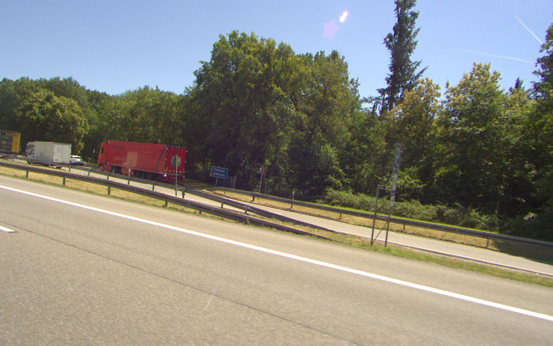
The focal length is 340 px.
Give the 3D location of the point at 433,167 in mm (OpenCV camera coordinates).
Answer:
(17522, -553, 39725)

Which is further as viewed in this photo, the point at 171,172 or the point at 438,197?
the point at 171,172

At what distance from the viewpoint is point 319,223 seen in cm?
1894

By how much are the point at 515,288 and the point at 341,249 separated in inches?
161

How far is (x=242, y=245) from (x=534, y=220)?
25.2 meters

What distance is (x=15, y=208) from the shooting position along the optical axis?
9.14m

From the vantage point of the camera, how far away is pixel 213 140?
5241 cm

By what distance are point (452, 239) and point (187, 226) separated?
566 inches

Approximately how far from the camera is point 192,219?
1224cm

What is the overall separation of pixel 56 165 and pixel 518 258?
133 ft

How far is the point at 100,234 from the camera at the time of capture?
727 cm

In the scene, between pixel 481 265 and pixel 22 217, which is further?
pixel 481 265

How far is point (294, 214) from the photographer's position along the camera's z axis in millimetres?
22473

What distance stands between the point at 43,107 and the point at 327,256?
276 feet

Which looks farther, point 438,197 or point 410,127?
point 410,127

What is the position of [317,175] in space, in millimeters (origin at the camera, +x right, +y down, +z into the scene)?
(4478, 258, 38954)

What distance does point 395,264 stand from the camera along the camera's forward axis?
348 inches

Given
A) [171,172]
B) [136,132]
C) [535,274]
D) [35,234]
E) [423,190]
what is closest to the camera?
[35,234]

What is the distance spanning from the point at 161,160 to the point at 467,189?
29271mm

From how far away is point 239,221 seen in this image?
13258 mm

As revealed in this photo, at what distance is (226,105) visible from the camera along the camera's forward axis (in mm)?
40422

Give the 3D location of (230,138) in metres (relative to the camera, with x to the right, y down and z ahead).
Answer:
(-6.04, -4.35, 44.45)

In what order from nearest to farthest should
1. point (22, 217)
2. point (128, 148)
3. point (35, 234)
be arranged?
point (35, 234) < point (22, 217) < point (128, 148)
